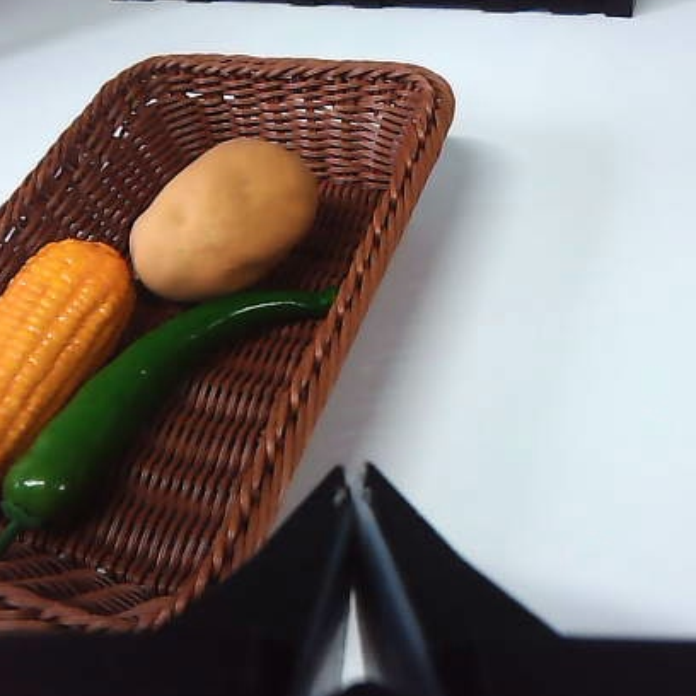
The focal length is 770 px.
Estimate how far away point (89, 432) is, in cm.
30.3
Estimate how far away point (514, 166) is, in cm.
42.2
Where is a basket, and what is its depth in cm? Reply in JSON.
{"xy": [188, 510], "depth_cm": 30.5}
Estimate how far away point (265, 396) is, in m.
0.336
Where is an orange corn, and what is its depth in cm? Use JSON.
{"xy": [55, 326], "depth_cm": 32.5}
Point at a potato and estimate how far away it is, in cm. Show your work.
Pixel: (232, 212)
Edges: (154, 291), (293, 153)
Span in pixels = √((293 − 154)² + (291 − 153)²) = 196 px
Actual span ≈ 8.8 cm
Depth = focal length × actual span / span in pixels = 770 × 8.8 / 196 = 34.6 cm
